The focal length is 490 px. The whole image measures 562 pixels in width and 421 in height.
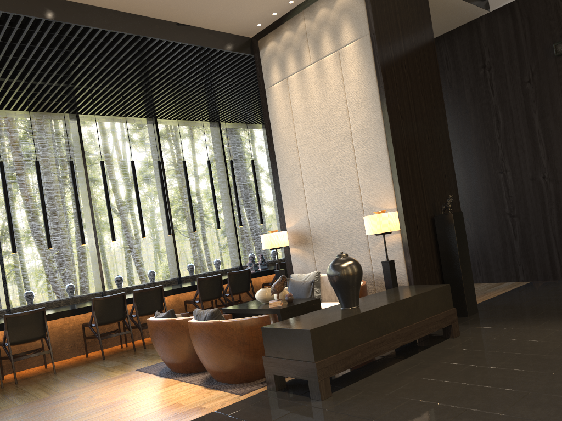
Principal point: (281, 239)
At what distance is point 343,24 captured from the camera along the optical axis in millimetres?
5803

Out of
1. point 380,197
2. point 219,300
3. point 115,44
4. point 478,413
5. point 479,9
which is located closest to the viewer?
point 478,413

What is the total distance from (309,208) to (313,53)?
1.99 meters

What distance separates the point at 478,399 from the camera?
3.06 metres

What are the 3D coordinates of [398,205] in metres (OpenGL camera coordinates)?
(1.33, 0.38, -5.50)

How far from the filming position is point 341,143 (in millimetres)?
6038

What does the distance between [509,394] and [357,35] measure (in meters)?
4.29

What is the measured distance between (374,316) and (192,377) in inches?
75.3

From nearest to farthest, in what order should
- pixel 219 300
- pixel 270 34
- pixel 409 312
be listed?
pixel 409 312 < pixel 270 34 < pixel 219 300

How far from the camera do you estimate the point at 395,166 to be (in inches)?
215

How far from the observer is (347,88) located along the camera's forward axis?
231 inches

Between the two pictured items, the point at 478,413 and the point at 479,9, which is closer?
the point at 478,413

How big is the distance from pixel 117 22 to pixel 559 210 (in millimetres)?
6459

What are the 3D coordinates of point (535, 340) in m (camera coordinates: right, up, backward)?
(2.20, -0.87, -4.20)

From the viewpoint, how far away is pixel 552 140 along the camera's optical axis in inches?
275

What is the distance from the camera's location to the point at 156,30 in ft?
19.9

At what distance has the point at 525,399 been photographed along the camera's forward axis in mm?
2949

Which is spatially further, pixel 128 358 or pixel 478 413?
pixel 128 358

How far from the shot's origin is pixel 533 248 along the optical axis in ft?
24.1

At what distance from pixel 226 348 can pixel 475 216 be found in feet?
17.9

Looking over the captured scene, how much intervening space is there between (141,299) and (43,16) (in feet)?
12.1

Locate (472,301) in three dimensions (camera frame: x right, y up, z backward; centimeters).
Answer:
(222, -73, -565)

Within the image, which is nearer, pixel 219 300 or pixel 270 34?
pixel 270 34
